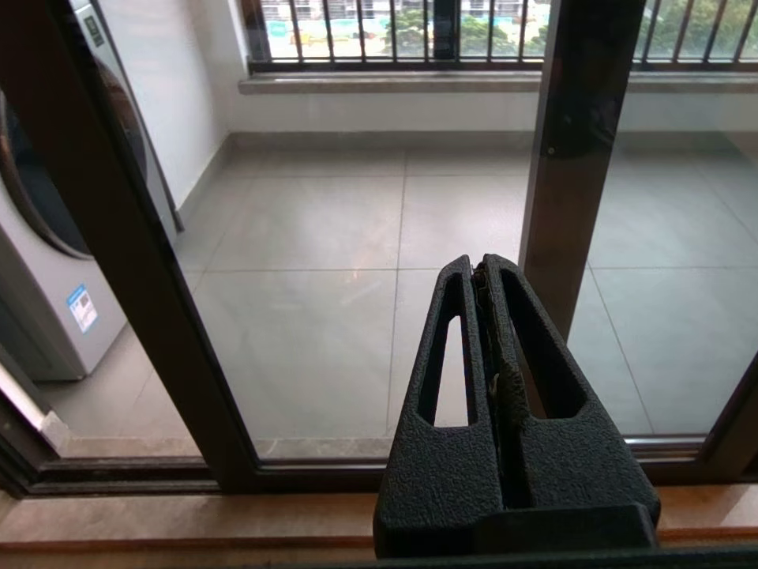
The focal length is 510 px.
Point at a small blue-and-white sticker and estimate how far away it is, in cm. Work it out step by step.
Pixel: (80, 303)
Opposite edges: (74, 291), (90, 326)
Size in pixels = sqrt((90 - 74)**2 + (326 - 291)**2) = 38 px
Physical size ~ 9.2 cm
Depth = focal length * physical size / size in pixels = 510 * 9.2 / 38 = 123.5 cm
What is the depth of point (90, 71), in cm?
49.0
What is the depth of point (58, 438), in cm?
107.4
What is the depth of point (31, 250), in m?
1.035
